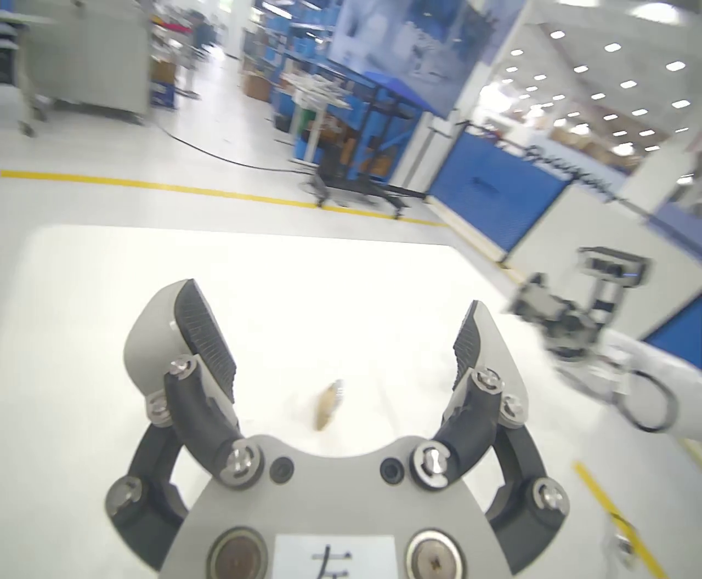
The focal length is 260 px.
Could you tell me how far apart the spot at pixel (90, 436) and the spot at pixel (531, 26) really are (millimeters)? Roughly 6639 mm in a straight line.
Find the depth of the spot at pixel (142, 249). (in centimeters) Roughly 37.7 cm.
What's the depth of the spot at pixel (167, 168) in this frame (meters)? I'd estimate 1.919 m.
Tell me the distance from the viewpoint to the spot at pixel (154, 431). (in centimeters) It's about 7.7 cm away.
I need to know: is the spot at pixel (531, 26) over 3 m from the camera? Yes.
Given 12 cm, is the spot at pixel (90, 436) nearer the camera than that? No.
